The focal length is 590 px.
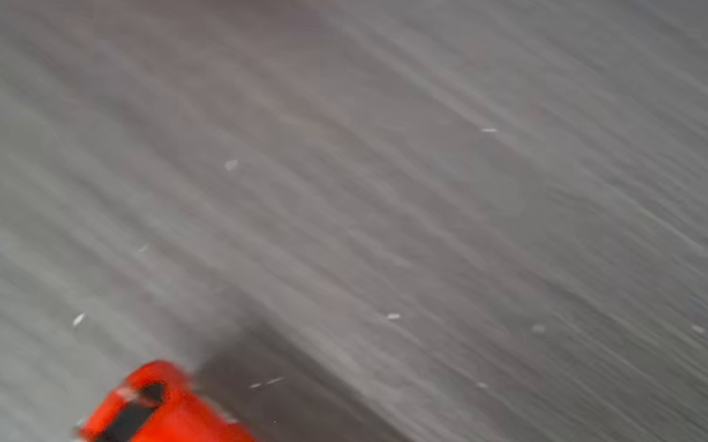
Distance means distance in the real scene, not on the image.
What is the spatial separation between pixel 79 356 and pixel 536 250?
13.9cm

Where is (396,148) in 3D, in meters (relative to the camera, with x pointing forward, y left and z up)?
(0.189, -0.014, 0.020)

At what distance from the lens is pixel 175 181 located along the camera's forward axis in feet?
0.632

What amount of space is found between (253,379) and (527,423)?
8.2cm

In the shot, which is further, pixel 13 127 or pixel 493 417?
pixel 13 127

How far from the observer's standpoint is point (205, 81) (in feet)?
0.654

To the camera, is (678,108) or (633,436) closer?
(633,436)

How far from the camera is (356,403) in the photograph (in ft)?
0.563

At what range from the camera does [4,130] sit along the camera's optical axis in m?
0.201

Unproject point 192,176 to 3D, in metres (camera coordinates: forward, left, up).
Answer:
(0.193, 0.048, 0.011)

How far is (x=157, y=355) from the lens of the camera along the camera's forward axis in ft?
0.593

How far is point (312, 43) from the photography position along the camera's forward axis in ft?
0.653

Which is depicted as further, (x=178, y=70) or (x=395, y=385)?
(x=178, y=70)

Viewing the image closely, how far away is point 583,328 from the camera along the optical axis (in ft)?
0.559

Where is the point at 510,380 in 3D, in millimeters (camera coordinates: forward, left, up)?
(169, -47, -45)

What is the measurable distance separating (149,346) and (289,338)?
0.041m

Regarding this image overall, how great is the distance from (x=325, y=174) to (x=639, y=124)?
10.0 cm

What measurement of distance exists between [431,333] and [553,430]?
0.150 feet

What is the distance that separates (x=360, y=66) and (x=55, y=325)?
11.7 cm

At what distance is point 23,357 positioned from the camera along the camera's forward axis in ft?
0.605

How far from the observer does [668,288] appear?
0.171 metres
